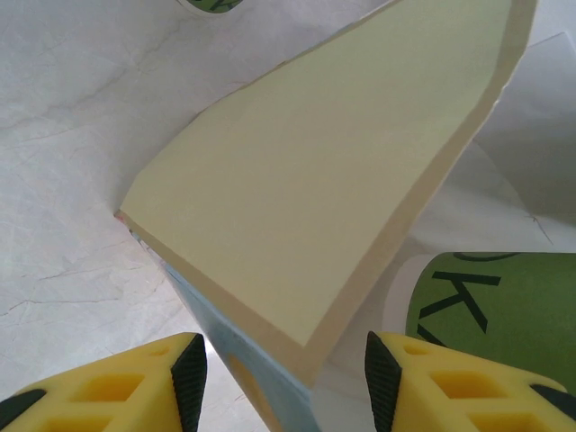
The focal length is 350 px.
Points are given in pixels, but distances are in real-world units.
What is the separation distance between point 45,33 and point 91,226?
0.138m

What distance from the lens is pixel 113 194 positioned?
27.0cm

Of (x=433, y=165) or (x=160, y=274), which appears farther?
(x=160, y=274)

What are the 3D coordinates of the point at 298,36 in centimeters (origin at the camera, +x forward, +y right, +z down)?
(35.0, 1.5, -18.0)

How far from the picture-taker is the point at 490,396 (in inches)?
2.50

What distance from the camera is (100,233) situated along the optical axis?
267 mm

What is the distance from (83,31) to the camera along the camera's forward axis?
256 millimetres

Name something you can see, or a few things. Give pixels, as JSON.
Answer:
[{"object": "green cup", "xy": [503, 311]}]

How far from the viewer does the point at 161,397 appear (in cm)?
6.3

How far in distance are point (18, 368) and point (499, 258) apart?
0.998 ft

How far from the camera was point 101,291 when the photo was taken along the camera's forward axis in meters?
0.269

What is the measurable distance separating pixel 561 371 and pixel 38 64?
0.326 m

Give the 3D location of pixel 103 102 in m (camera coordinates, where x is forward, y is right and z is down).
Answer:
(0.264, -0.135, -0.087)

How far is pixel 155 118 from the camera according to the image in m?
0.284

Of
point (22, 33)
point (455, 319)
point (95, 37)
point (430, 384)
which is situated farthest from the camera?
point (95, 37)

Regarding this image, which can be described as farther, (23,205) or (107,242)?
(107,242)

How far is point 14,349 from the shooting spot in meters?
0.242

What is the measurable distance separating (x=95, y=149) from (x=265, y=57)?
174mm
